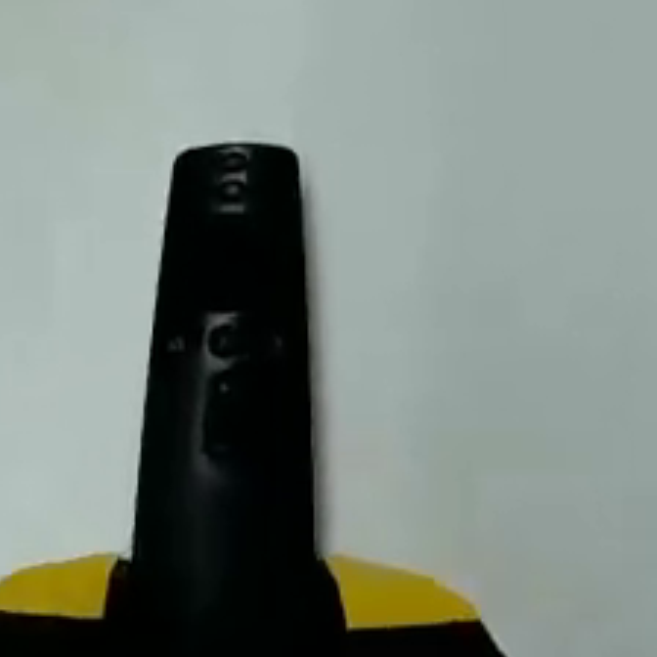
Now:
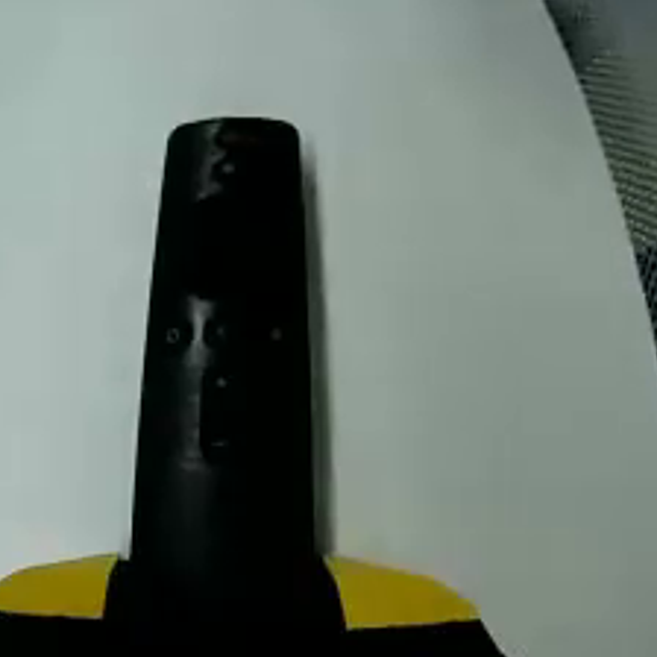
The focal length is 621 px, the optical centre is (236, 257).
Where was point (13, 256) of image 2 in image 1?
[631, 408]
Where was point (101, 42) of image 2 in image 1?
[614, 172]
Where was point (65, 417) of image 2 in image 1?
out of view
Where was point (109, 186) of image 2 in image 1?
out of view
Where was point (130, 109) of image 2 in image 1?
out of view
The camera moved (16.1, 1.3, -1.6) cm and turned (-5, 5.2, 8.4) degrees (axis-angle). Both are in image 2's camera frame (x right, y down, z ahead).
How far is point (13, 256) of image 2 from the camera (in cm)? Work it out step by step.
In image 1: (631, 408)
Lens distortion: too large to triangulate
Depth by eye ≈ 16.8 cm
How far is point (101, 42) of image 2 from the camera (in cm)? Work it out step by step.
In image 1: (614, 172)
Lens distortion: too large to triangulate
Depth by eye ≈ 21.6 cm
